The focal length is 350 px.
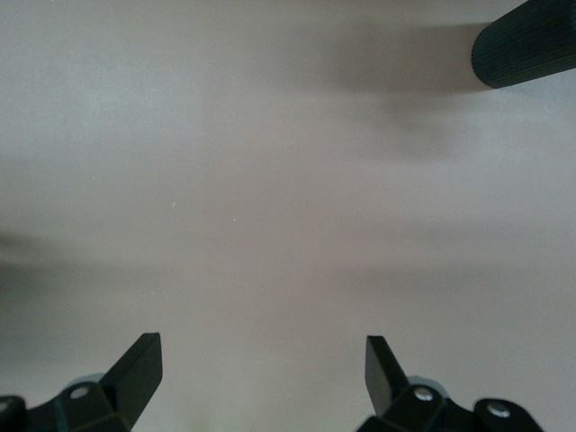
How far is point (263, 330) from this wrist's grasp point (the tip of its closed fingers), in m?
0.466

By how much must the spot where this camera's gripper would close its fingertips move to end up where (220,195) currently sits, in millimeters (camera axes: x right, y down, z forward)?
(-102, -94, 395)

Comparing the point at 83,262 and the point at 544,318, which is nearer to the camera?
the point at 83,262

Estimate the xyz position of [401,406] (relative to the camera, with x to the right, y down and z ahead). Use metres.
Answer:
(0.032, 0.055, 0.100)

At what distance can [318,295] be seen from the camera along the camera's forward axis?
596 mm

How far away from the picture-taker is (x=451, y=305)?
60.6 cm

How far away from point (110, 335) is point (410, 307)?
0.526 metres

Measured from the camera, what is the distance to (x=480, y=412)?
96 mm

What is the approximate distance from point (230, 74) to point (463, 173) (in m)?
0.398

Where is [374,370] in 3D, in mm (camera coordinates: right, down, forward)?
(33, 59, 134)

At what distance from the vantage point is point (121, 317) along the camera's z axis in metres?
0.596

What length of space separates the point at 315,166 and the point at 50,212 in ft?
1.419

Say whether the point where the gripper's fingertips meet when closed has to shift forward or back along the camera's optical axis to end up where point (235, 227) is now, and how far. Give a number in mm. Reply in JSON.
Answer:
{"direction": "forward", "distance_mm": 405}

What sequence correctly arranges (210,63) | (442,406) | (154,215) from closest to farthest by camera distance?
(442,406) → (210,63) → (154,215)

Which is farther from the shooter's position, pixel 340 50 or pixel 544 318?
pixel 544 318

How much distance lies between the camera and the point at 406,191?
56.4 centimetres

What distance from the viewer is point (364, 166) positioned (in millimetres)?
554

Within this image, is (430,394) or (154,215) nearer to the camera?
(430,394)

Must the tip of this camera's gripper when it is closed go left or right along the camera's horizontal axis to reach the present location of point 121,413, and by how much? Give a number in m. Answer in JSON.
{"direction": "left", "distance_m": 0.047}

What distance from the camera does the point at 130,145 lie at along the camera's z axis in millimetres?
539

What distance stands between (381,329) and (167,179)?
0.443 meters

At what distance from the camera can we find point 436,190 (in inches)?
22.25

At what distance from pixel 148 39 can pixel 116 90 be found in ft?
0.294

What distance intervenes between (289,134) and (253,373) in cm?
42.4

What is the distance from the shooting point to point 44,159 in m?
0.540

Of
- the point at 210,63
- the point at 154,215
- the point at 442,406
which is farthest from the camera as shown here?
the point at 154,215

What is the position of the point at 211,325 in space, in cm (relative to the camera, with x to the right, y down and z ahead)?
(-13.6, 18.7, 60.3)
